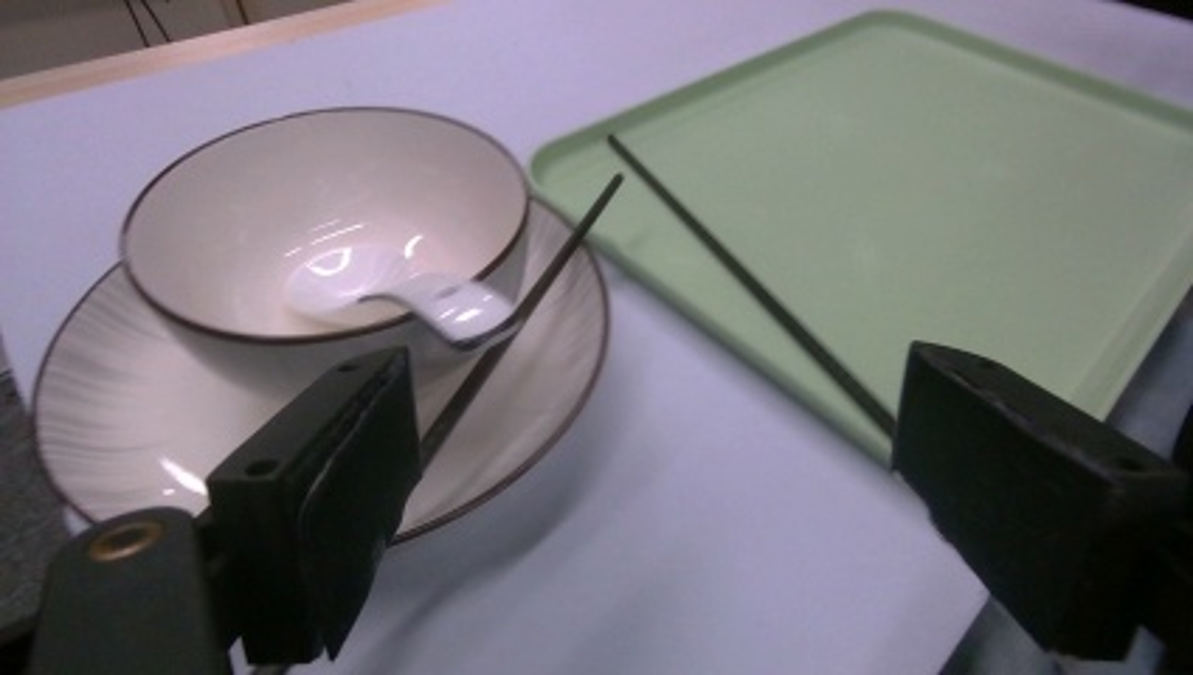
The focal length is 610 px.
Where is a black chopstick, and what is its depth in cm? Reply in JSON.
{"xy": [831, 364], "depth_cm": 24.2}
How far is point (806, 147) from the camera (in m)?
0.35
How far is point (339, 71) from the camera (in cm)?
39.0
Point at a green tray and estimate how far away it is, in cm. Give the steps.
Pixel: (941, 187)
Endpoints: (738, 68), (1138, 360)
Size in the image = √((1138 − 738)² + (360 − 68)²) = 495 px
True size ≈ 27.4 cm
Depth = focal length × true size ÷ size in the image = 610 × 27.4 ÷ 495 = 33.8 cm
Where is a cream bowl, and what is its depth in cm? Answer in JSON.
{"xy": [324, 181], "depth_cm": 22.2}
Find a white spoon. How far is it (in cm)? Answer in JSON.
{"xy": [350, 274], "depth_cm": 22.2}
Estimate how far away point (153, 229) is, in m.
0.18
